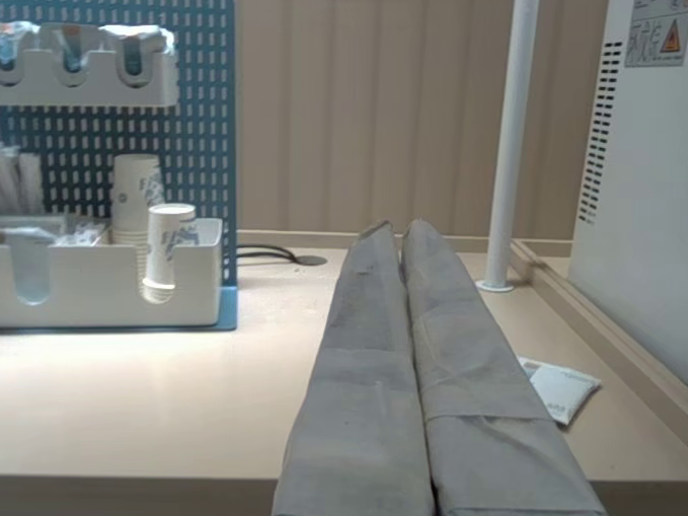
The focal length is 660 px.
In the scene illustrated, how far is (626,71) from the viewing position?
0.809 metres

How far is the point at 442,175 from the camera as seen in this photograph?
1.162 metres

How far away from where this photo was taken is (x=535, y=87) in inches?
44.04

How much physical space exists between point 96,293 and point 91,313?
0.026 metres

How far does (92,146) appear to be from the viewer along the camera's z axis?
0.847 meters

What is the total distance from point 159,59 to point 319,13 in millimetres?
407

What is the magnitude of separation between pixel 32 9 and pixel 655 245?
774 millimetres

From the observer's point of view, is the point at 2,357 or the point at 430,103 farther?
the point at 430,103

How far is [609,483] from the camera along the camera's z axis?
1.732 ft

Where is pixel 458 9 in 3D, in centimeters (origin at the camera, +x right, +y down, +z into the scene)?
(18.5, -40.0, 108.3)

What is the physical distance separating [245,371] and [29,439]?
8.46 inches

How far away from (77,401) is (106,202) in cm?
32.9

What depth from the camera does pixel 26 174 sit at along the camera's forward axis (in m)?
0.769

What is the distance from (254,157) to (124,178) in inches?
14.23

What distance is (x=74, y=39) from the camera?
728mm

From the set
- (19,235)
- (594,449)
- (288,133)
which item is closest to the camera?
(594,449)

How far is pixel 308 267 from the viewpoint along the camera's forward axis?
41.47 inches

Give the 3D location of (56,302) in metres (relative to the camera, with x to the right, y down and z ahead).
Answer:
(-0.328, 0.051, 0.754)

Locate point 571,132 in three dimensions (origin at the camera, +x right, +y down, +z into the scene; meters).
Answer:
(0.391, -0.216, 1.145)

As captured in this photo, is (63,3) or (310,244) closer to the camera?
(63,3)

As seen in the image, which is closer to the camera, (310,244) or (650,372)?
(650,372)

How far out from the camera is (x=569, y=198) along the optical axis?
1.177 m

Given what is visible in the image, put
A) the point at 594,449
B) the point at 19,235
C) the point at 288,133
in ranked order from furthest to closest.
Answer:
the point at 288,133 > the point at 19,235 > the point at 594,449
